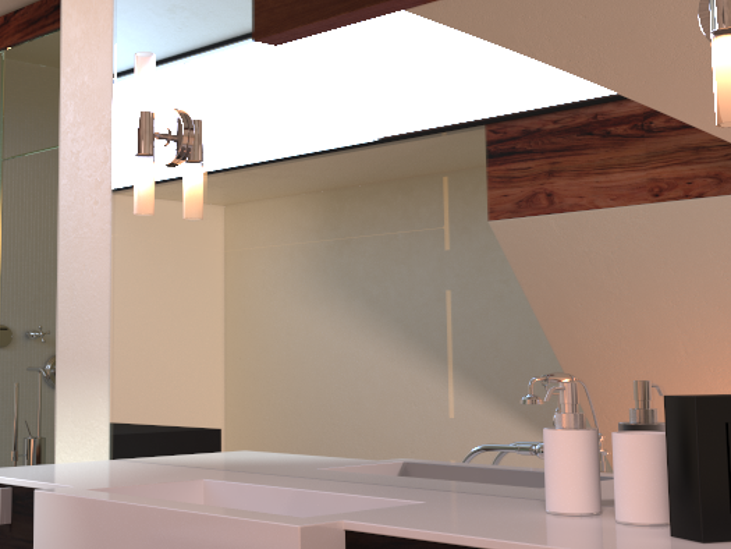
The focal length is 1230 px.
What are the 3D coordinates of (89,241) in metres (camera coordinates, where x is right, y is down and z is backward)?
(-0.61, -0.07, -2.70)

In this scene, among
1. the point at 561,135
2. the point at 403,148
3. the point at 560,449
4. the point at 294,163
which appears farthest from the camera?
the point at 294,163

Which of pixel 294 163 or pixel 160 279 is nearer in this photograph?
pixel 294 163

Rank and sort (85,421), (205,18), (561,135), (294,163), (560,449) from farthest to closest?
(85,421) → (205,18) → (294,163) → (561,135) → (560,449)

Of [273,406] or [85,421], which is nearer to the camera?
[273,406]

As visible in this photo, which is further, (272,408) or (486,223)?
(272,408)

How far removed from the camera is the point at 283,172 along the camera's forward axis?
7.39 feet

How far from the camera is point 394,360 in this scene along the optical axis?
204 centimetres

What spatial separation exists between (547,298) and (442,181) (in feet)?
0.91

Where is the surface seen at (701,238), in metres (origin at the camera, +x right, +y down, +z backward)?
(0.44, -0.05, -1.68)

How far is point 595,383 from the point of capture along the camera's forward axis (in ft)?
5.84

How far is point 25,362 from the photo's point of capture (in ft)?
15.7

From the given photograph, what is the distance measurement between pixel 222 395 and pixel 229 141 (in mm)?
487

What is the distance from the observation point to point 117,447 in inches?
101

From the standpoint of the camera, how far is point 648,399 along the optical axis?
172cm

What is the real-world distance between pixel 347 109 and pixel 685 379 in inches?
30.7

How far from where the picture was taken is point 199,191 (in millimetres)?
2417

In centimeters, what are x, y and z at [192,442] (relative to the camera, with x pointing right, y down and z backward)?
(-34, 33, -239)

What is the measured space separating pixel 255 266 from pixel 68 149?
733 mm

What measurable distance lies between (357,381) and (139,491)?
41cm

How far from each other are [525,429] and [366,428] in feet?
1.06

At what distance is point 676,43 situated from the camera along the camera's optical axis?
1.72 meters

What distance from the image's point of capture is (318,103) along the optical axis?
7.23 feet
